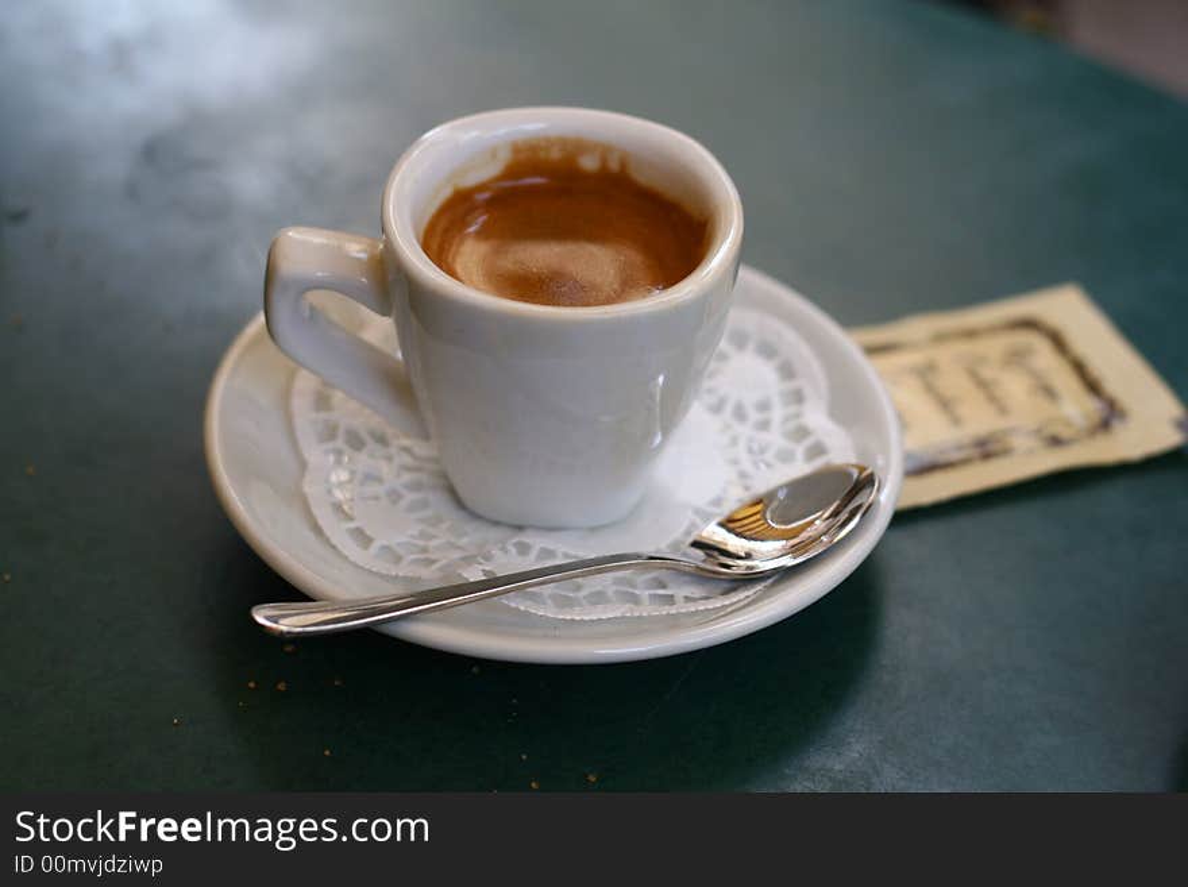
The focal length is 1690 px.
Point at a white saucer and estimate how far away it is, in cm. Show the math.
Pixel: (502, 628)
Endpoints: (227, 509), (891, 509)
Size in the image = 891 - 227 = 664 px
Real size ≈ 11.4 cm
Depth = focal length * real size / size in the image = 1690 * 11.4 / 664 = 29.0 cm
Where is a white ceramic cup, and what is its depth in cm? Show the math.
Pixel: (512, 355)
Endpoints: (265, 286), (706, 359)
Size in the image = sqrt((706 - 265)^2 + (359 - 286)^2) = 447 px
Real size ≈ 7.7 cm
Depth = focal length * real size / size in the image = 1690 * 7.7 / 447 = 29.1 cm
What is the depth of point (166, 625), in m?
0.291
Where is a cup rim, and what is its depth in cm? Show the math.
Pixel: (478, 297)
Endpoints: (381, 208), (740, 232)
Size in the image = sqrt((740 - 381)^2 + (232 - 208)^2) = 360 px
Real size ≈ 6.0 cm
Depth = focal length * real size / size in the image = 1690 * 6.0 / 360 = 28.2 cm
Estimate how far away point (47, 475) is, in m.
0.318
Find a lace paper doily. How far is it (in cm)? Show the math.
Pixel: (679, 498)
Endpoints: (315, 515), (849, 446)
Size in the image = sqrt((849 - 315)^2 + (515 - 446)^2) = 538 px
Real size ≈ 10.0 cm
Depth = focal length * real size / size in the image = 1690 * 10.0 / 538 = 31.4 cm
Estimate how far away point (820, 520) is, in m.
0.293
